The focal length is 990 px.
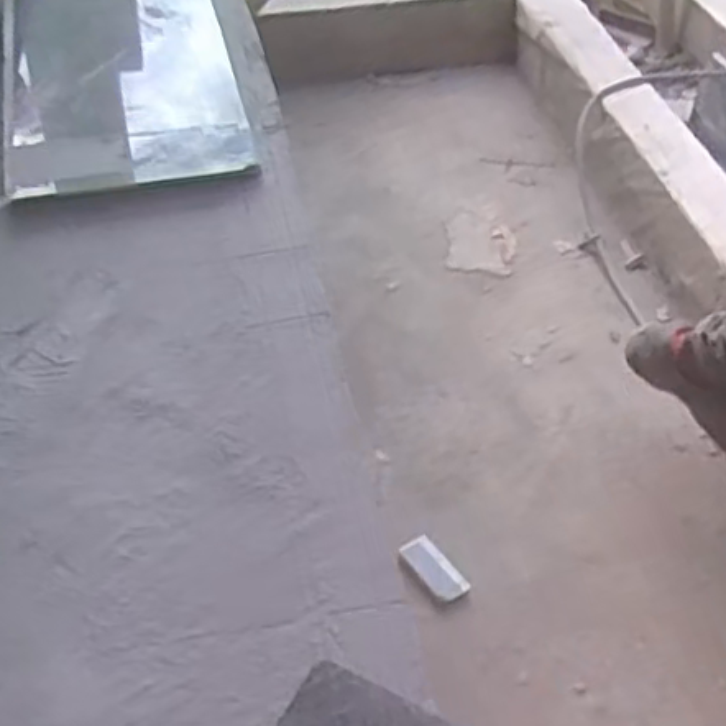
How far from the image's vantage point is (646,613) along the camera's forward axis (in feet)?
4.66

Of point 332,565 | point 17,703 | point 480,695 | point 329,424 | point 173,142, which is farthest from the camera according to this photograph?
point 480,695

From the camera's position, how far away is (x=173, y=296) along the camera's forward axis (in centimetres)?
72.0

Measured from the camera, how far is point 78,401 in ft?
2.13

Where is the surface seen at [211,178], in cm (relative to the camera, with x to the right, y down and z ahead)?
(-12.7, -15.4, 82.2)

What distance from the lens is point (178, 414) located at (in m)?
0.64

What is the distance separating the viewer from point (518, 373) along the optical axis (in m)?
1.79

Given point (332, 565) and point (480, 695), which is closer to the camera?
point (332, 565)

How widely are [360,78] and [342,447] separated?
2039mm

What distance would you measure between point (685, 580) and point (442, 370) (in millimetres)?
566

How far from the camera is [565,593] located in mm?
1452

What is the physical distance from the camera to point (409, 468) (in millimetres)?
1646

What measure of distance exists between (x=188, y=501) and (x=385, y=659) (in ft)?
0.52

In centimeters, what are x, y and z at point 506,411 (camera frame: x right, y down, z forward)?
(24.9, 8.4, 172.3)

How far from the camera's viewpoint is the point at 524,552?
150.4 centimetres

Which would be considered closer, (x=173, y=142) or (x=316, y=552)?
(x=316, y=552)

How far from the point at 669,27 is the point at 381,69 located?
0.82m

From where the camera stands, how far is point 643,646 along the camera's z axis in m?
1.38

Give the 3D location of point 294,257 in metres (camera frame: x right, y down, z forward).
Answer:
(-0.052, -0.081, 0.754)

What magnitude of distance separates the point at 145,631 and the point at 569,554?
3.530 feet

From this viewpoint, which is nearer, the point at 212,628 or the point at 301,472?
the point at 212,628

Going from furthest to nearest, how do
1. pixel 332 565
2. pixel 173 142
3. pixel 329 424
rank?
pixel 173 142, pixel 329 424, pixel 332 565

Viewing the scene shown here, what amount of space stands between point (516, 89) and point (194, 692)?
2.28 meters
